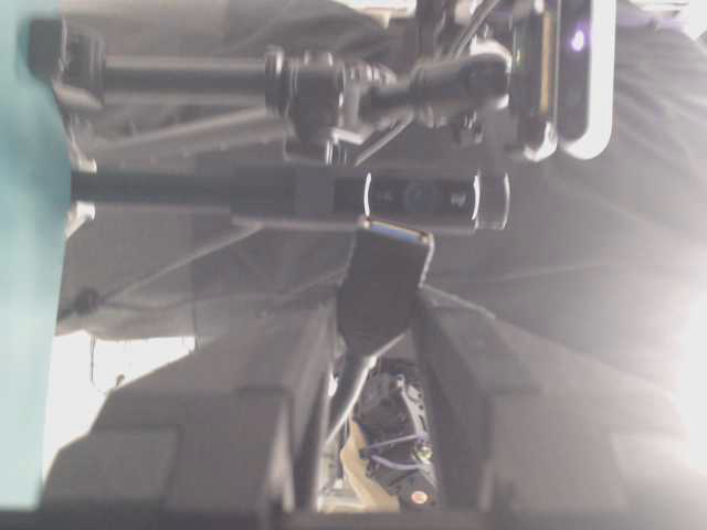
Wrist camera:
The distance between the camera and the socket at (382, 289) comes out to 15.7 cm.
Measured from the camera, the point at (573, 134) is 37.8 cm away.
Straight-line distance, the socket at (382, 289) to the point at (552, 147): 27.1 cm.
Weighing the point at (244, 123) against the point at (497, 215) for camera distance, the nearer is the point at (497, 215).
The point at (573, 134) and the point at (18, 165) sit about 29.8 cm from each other.
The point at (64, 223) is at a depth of 41.2 cm.
